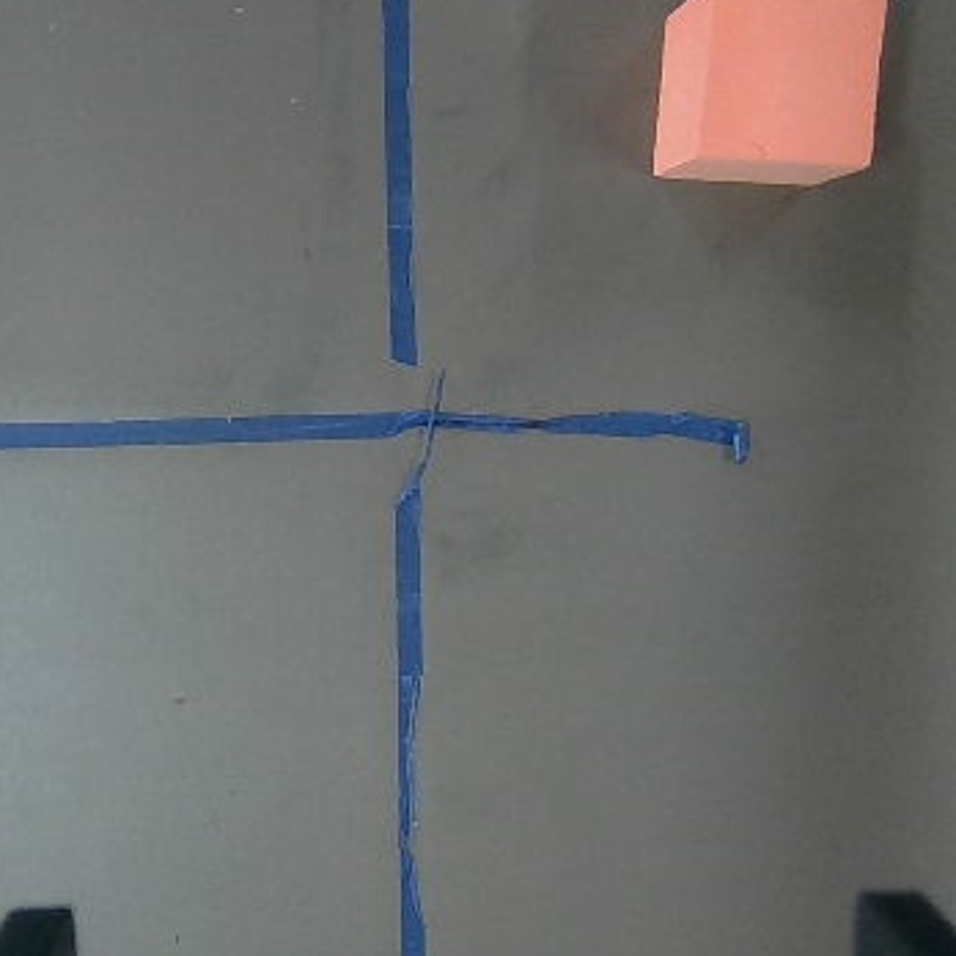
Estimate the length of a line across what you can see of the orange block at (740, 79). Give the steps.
True size ≈ 7.4 cm
Edge pixels: (662, 75), (874, 87)
Apparent size = √((874 - 662)² + (87 - 75)²) = 212 px
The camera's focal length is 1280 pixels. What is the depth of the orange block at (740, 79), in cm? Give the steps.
Depth = focal length × true size / apparent size = 1280 × 7.4 / 212 = 44.7 cm
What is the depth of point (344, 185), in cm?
49.2
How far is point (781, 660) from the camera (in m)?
0.515
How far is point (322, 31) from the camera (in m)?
0.485
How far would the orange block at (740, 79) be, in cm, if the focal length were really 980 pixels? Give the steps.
Depth = focal length × true size / apparent size = 980 × 7.4 / 212 = 34.2 cm
